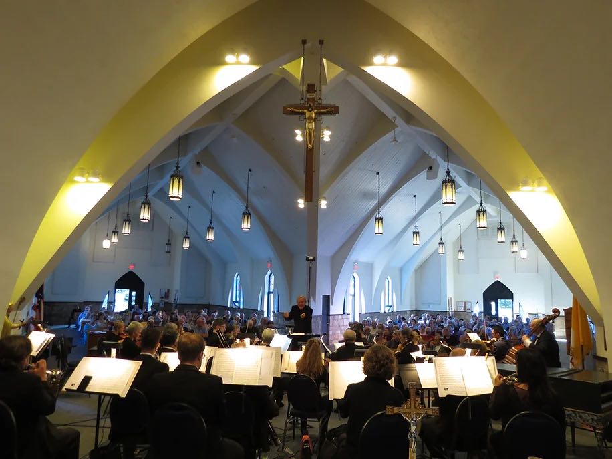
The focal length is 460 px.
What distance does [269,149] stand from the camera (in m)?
12.6

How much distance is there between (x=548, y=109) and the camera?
197 inches

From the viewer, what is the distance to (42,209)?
18.3ft

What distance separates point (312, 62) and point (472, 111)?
8.71 ft

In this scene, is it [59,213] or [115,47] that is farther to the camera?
[59,213]

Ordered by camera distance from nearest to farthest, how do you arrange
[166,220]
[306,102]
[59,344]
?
[306,102] → [59,344] → [166,220]

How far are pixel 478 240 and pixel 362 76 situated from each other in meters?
19.3

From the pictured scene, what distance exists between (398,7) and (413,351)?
5.46 meters

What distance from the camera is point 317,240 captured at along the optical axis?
47.6ft

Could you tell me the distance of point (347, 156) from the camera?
1280cm

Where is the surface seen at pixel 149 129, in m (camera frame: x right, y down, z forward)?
(-2.29, -1.46, 6.66)

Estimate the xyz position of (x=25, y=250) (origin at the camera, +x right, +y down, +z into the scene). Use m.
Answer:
(-3.40, 0.25, 5.54)

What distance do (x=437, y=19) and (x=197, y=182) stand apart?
44.3ft

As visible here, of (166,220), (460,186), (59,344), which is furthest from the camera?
(166,220)

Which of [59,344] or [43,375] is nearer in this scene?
[43,375]

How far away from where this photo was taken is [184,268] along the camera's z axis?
25.0 m

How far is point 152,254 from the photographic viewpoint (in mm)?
24516

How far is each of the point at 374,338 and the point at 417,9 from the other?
8.01 m

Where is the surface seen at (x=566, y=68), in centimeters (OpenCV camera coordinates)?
(255, -158, 447)

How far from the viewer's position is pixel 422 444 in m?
5.30

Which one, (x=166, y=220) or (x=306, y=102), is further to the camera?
(x=166, y=220)

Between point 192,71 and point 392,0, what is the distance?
2997 mm

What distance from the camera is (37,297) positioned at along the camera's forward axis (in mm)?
11414
